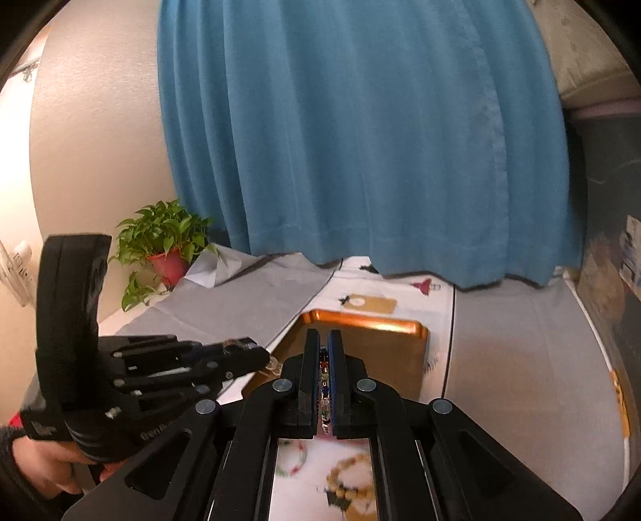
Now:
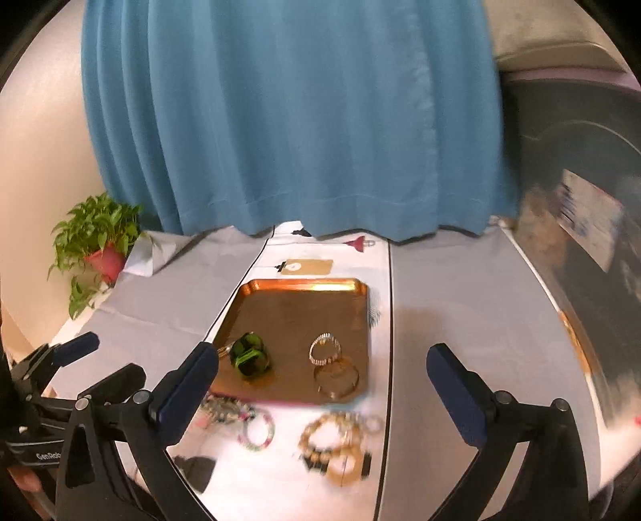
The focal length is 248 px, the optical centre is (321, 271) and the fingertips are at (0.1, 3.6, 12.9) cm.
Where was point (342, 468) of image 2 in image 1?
[364, 509]
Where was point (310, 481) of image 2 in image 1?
[327, 515]
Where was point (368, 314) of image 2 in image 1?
[425, 359]
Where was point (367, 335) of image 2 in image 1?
[421, 380]
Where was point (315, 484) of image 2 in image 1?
[332, 519]
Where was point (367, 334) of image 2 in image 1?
[422, 379]
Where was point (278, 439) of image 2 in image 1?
[307, 469]
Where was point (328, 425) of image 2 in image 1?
[361, 465]
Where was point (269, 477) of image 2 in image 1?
[287, 503]
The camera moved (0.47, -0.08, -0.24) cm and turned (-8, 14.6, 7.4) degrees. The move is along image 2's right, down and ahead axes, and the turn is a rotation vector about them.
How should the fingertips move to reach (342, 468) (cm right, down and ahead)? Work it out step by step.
Same point in image 1: (364, 509)
Lens distortion: too large to triangulate
Depth ≈ 21.3 cm
Right of the camera ≈ 2.4 cm
Down from the camera ≈ 22.3 cm
Offset = (right, down, depth) - fingertips = (2.4, 22.3, 21.3) - (0.1, 3.6, 12.9) = (2.3, 18.7, 8.4) cm
Would the fingertips close on that exact spot? no
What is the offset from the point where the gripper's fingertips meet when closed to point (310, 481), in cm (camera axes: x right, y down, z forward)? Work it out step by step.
Same point in image 1: (327, 515)
Lens distortion: too large to triangulate
Depth ≈ 20.3 cm
Right of the camera ≈ -1.3 cm
Down from the camera ≈ 23.7 cm
Offset = (right, down, depth) - fingertips = (-1.3, 23.7, 20.3) - (0.1, 3.6, 12.9) = (-1.4, 20.1, 7.4) cm
Would the fingertips close on that exact spot? no
